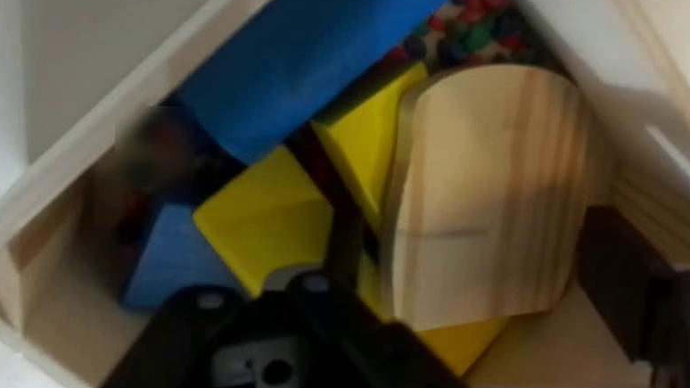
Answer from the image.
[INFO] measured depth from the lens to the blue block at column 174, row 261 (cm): 15.9
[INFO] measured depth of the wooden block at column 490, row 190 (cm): 16.6
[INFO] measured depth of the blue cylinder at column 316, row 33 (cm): 13.9
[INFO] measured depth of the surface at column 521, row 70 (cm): 15.8
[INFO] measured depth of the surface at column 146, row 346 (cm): 10.4
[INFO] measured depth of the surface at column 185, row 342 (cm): 10.5
